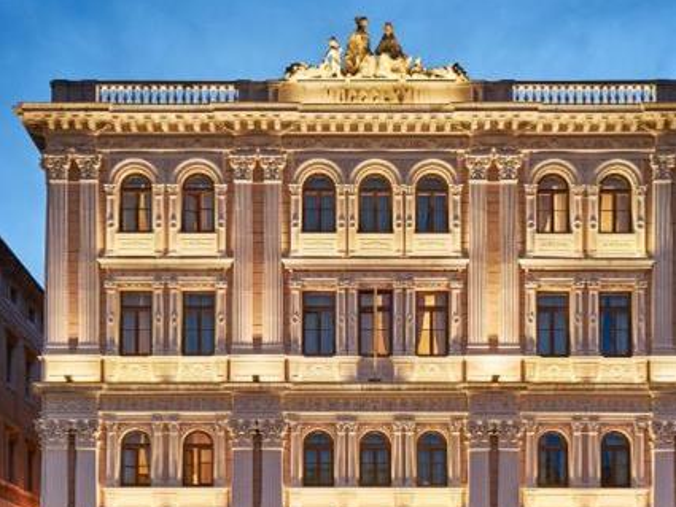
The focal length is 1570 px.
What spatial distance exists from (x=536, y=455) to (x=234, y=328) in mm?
11226

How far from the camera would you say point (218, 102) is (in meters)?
54.8

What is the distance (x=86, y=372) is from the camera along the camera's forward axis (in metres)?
53.9

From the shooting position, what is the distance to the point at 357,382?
5373cm

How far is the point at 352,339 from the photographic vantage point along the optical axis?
5423 centimetres

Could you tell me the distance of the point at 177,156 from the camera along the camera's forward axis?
5517 centimetres

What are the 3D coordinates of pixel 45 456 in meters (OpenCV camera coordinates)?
(-9.90, 6.89, 53.41)

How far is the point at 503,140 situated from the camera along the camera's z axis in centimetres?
5469

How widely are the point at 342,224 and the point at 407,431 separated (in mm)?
7493

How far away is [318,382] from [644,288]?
11776mm

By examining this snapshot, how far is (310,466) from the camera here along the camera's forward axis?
53.8 m

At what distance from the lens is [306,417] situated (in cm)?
5368

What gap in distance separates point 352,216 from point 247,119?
496 cm

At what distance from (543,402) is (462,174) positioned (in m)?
8.43

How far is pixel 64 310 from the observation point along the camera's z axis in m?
54.4

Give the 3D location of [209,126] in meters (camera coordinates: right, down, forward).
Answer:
(-4.49, -4.44, 54.92)

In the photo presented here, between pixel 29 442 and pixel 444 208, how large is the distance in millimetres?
25729

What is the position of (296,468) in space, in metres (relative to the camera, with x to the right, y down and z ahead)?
(-1.41, 7.31, 53.56)
